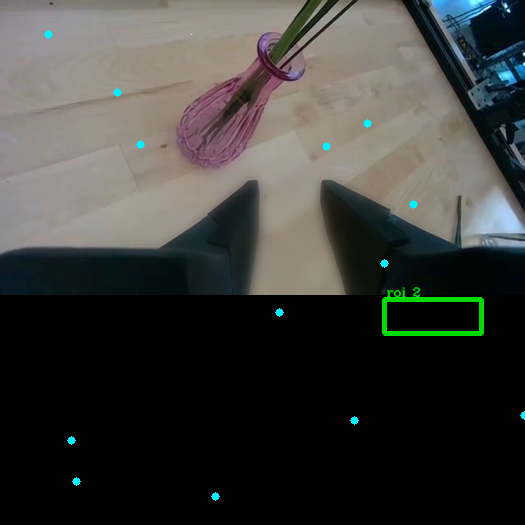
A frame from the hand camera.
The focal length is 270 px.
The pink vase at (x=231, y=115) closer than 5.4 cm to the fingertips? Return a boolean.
false
